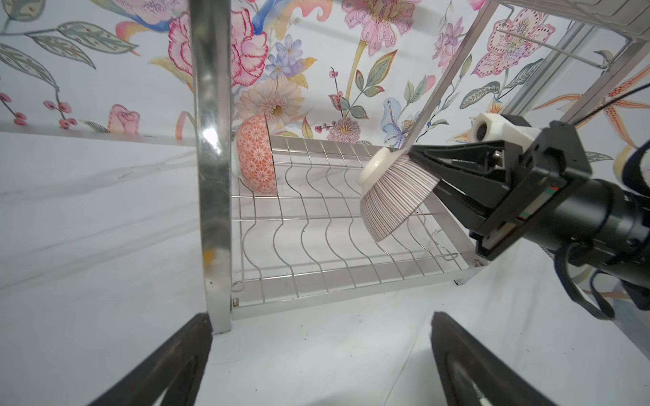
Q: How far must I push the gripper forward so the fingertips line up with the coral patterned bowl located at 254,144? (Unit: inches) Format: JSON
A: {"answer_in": 8.8}
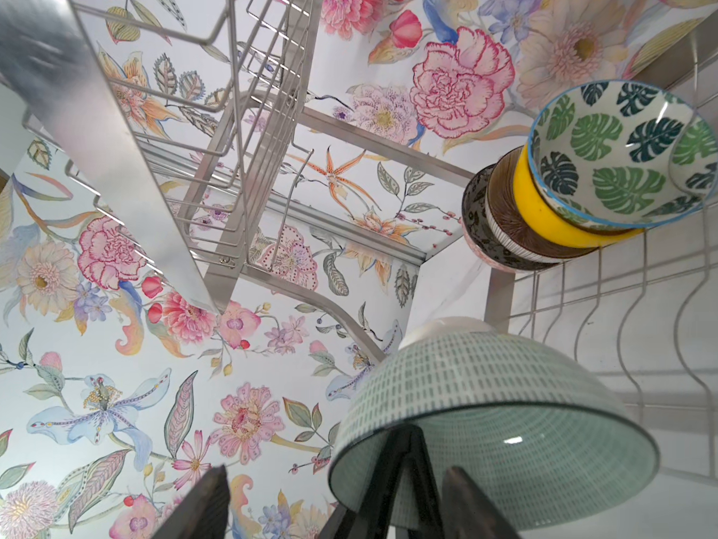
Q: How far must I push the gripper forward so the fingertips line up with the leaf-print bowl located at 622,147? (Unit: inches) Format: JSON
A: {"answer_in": 9.9}
